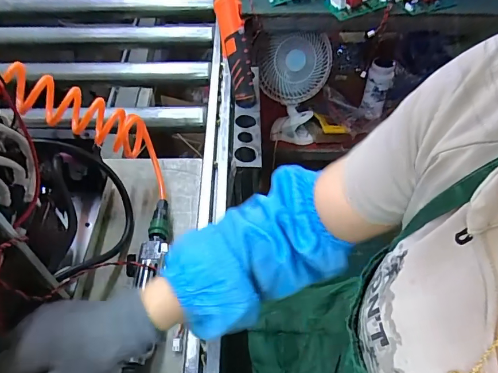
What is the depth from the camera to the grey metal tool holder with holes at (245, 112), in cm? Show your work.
Edge pixels: (253, 66), (253, 168)
True span across the view ≈ 19.7 cm
Apparent span = 168 − 66 = 102 px
Focal length ≈ 390 px
Distance from the camera = focal length × true span ÷ apparent span = 390 × 19.7 ÷ 102 = 75.3 cm
